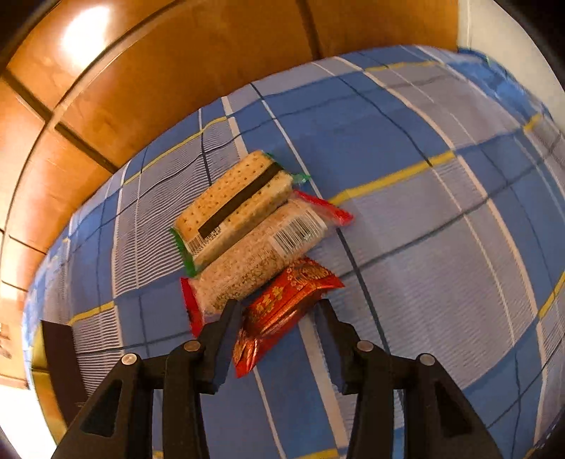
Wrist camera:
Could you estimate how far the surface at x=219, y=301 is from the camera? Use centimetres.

12.2 centimeters

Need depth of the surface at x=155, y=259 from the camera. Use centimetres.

16.7 centimeters

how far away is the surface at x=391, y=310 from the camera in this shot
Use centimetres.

10.7 centimeters

